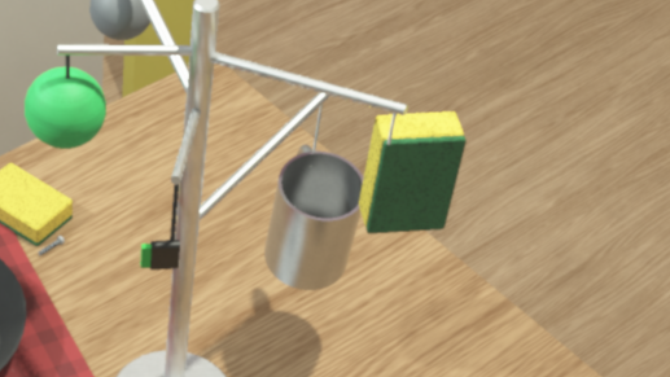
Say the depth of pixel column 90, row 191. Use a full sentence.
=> The distance between the lens and pixel column 90, row 191 is 5.9 ft.
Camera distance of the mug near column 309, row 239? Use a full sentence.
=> The z-distance from the camera to the mug near column 309, row 239 is 4.9 ft.
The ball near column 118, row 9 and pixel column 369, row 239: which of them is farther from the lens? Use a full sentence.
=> From the camera's viewpoint, the farther of the ball near column 118, row 9 and pixel column 369, row 239 is pixel column 369, row 239.
